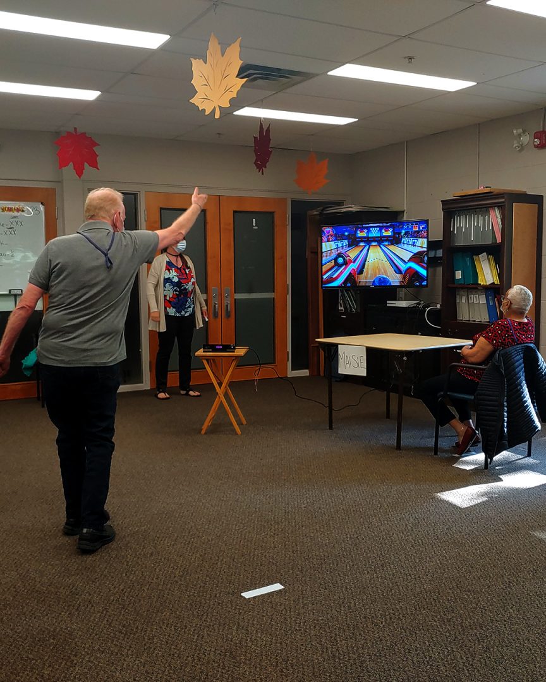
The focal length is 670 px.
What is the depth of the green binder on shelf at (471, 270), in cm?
599.6
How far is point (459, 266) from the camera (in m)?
6.11
